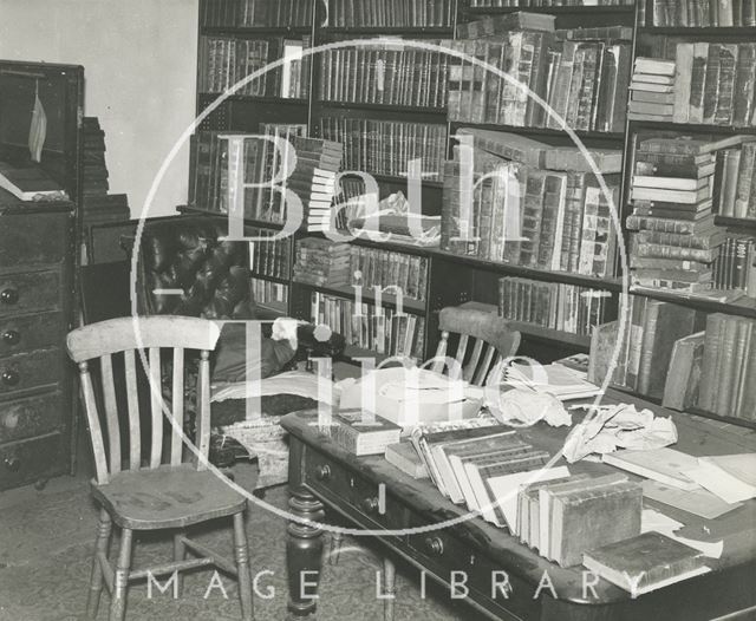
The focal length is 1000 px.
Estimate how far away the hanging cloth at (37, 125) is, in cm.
396.1
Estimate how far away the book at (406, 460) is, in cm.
215.6
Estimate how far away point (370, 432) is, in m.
2.266
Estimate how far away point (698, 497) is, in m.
2.037
